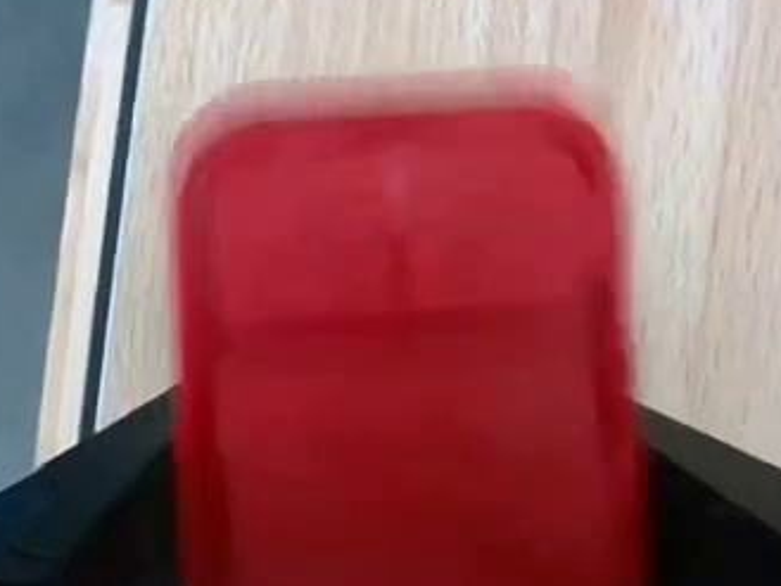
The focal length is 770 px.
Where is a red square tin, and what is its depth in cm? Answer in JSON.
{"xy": [404, 378], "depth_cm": 7.7}
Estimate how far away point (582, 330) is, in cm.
7.7
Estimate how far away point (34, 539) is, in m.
0.063
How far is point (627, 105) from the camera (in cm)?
15.5
